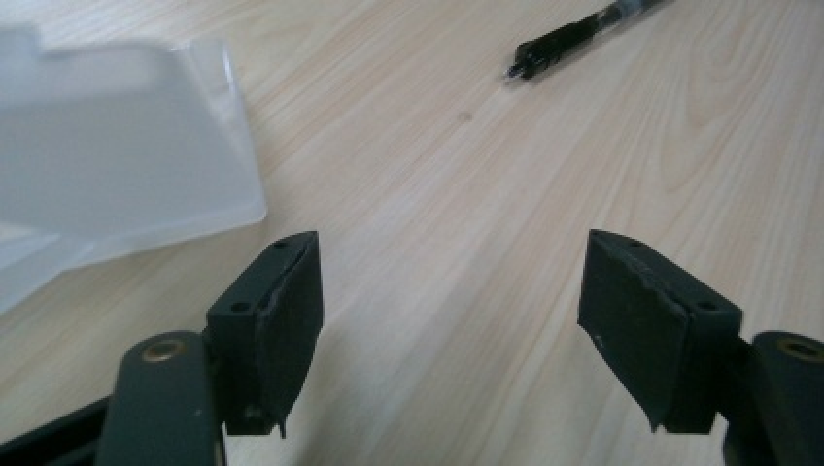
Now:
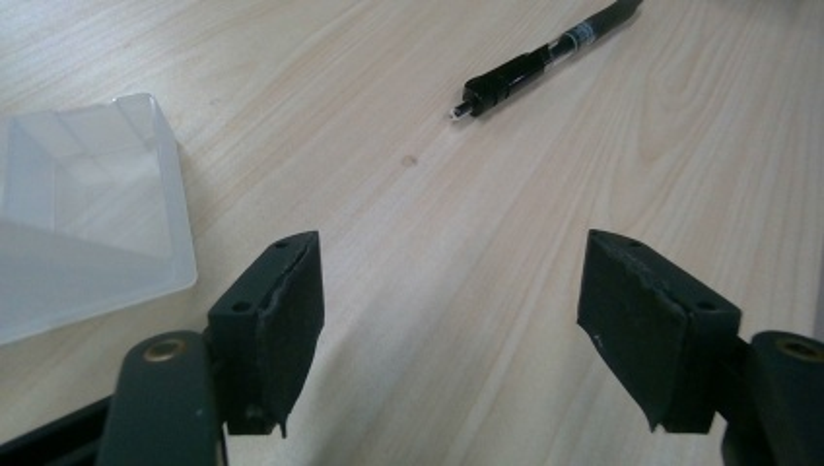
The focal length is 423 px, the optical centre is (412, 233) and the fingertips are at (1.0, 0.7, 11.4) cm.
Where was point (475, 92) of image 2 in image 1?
[528, 53]
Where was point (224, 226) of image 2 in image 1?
[289, 168]
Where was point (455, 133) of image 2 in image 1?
[508, 93]
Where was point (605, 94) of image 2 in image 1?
[652, 63]
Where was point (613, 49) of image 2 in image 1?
[658, 22]
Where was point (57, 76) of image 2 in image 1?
[124, 30]
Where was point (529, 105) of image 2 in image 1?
[578, 71]
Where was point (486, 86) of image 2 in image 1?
[539, 48]
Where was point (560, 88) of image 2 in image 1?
[608, 56]
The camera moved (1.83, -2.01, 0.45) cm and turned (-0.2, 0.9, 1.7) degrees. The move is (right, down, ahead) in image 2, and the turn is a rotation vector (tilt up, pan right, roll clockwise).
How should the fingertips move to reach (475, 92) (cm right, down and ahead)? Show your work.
In image 1: (528, 53)
Lens distortion: small
With the camera's turn undone = (528, 53) rotated by (0.2, -0.9, -1.7) degrees = (516, 49)
Disparity in y = 49 − 92 = -43 px
Pixels from centre = 49 − 233 = -184 px
Depth = (focal length × move down − pixels from centre × move ahead) ÷ disparity = (423 × (-2.01) − (-184) × 0.45) ÷ (-43) = (-850.23 − (-82.8)) ÷ (-43) = -767.43 ÷ (-43) = 17.8 cm
Right of the camera = (x − centre x) × depth ÷ focal length = (475 − 412) × 17.8 ÷ 423 = 2.7 cm
Down from the camera = (y − centre y) × depth ÷ focal length = (92 − 233) × 17.8 ÷ 423 = -5.9 cm
Offset = (right, down, depth) − fingertips = (2.7, -5.9, 17.8) − (1.0, 0.7, 11.4) = (1.7, -6.6, 6.4) cm
Between the fingers? no
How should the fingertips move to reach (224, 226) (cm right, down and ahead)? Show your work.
In image 1: (289, 168)
Lens distortion: small
With the camera's turn undone = (289, 168) rotated by (0.2, -0.9, -1.7) degrees = (280, 170)
Disparity in x = 280 − 224 = 56 px
Pixels from centre = 280 − 412 = -132 px
Depth = (focal length × move right − pixels from centre × move ahead) ÷ disparity = (423 × 1.83 − (-132) × 0.45) ÷ 56 = (774.09 − (-59.4)) ÷ 56 = 833.49 ÷ 56 = 14.9 cm
Right of the camera = (x − centre x) × depth ÷ focal length = (224 − 412) × 14.9 ÷ 423 = -6.6 cm
Down from the camera = (y − centre y) × depth ÷ focal length = (226 − 233) × 14.9 ÷ 423 = -0.2 cm
Offset = (right, down, depth) − fingertips = (-6.6, -0.2, 14.9) − (1.0, 0.7, 11.4) = (-7.6, -0.9, 3.5) cm
Between the fingers? no
